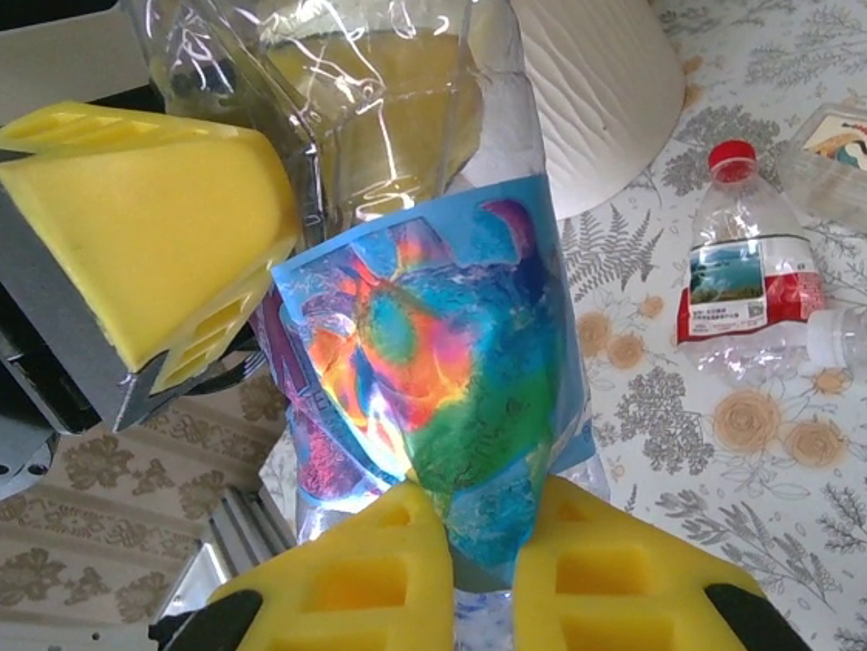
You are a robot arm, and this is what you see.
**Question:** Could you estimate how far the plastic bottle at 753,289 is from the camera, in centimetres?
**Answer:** The distance from the camera to the plastic bottle at 753,289 comes out to 37.6 cm.

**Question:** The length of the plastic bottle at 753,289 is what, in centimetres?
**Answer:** The estimated length of the plastic bottle at 753,289 is 12.9 cm.

